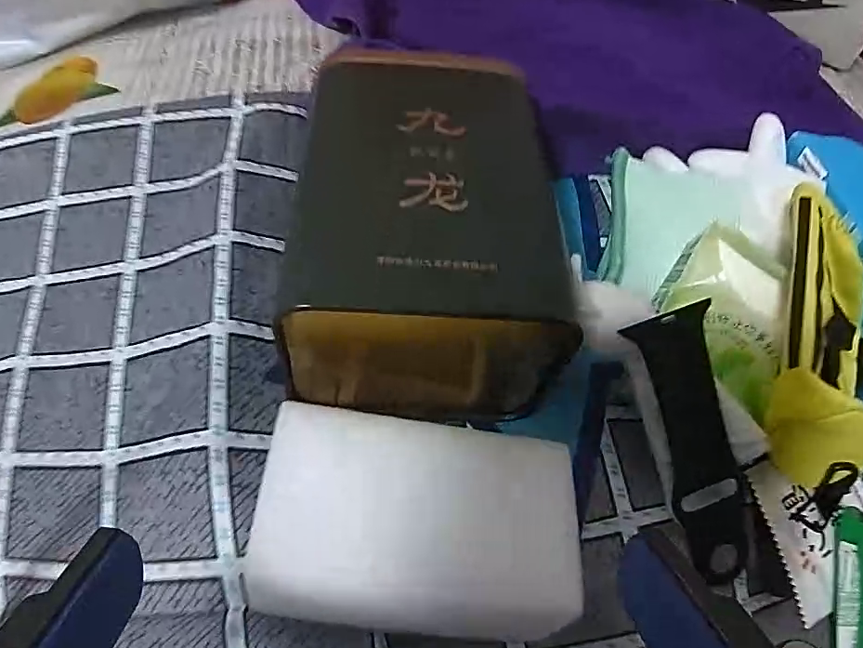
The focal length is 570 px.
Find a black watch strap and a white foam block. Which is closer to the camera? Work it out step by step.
Black watch strap: pixel (699, 432), depth: about 16.0 cm
White foam block: pixel (416, 516), depth: about 13.4 cm
Comparison: 13.4 < 16.0
Closer to the camera: white foam block
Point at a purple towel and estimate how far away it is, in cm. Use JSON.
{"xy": [579, 42], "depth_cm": 30.6}
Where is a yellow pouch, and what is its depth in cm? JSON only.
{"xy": [820, 330], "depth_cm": 14.6}
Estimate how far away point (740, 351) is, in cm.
17.0
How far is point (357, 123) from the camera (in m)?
0.167
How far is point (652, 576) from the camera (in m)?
0.093
